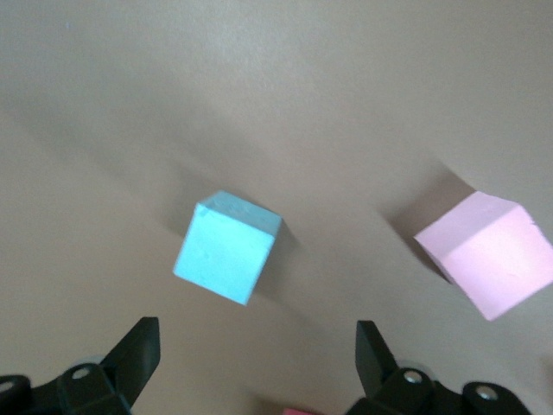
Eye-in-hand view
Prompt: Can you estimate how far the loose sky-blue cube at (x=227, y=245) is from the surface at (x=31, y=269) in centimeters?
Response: 23.1 centimeters

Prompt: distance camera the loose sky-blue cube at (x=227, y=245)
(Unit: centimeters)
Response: 24.1 centimeters

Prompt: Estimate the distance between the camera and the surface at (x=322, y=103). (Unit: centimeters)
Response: 27.2 centimeters

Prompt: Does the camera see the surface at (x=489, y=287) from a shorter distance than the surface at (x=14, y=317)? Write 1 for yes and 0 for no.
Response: 1

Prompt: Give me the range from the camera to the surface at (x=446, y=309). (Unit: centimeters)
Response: 30.0 centimeters

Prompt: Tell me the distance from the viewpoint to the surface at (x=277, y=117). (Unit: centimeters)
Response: 27.8 centimeters

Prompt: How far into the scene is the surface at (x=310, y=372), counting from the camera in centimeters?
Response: 32.7 centimeters

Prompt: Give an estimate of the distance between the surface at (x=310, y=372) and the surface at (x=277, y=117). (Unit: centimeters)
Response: 24.3 centimeters

